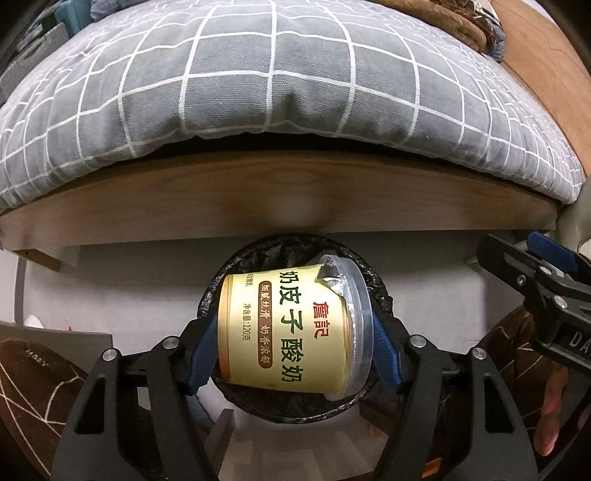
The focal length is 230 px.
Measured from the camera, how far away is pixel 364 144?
184 millimetres

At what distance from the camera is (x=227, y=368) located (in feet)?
0.308

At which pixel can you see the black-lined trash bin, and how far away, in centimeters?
(236, 266), 31.8 centimeters

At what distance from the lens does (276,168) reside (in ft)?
0.628

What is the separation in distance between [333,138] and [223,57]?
0.115m

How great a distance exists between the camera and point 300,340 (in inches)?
3.64

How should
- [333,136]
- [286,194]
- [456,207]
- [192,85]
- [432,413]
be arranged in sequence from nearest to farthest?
[432,413] < [192,85] < [333,136] < [286,194] < [456,207]

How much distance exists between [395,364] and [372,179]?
0.187 meters

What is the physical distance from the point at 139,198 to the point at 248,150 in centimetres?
13.4

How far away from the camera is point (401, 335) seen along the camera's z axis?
0.080m

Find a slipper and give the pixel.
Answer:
(33, 377)

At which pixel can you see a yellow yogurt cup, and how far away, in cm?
[288, 329], 9.4 cm

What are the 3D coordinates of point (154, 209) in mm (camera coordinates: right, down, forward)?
(-161, -39, 227)

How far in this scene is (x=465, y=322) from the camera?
22.94 inches

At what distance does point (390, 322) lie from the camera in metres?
0.089

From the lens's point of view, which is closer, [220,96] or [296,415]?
[220,96]

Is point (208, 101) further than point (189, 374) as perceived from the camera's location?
Yes

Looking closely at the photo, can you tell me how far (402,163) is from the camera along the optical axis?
0.631ft

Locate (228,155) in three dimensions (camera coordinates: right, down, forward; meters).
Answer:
(-0.054, -0.073, 0.174)

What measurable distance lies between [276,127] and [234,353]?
0.127 m
